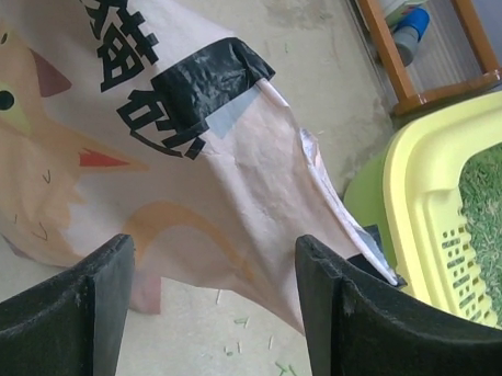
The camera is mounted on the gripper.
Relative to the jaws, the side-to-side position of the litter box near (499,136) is 0.20 m right.
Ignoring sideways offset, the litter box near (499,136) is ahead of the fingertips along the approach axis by 0.14 m.
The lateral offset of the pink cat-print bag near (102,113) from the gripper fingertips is 0.04 m left.
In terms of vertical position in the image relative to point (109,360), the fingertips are further up.
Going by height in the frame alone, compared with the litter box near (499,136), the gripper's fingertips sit lower.
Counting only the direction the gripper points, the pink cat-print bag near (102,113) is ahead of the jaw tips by 0.03 m.
